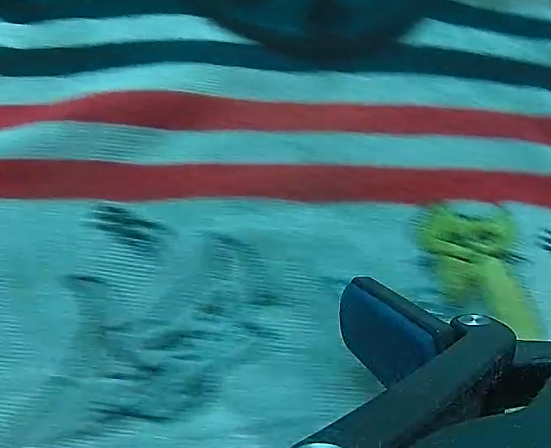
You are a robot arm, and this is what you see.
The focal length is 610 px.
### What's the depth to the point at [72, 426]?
The depth is 0.189 m.

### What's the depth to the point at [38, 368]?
The depth is 0.196 m.

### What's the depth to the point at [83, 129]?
The depth is 0.251 m.

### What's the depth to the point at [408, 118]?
The depth is 0.285 m.

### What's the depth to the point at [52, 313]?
The depth is 0.208 m.

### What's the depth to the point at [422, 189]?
The depth is 0.263 m.

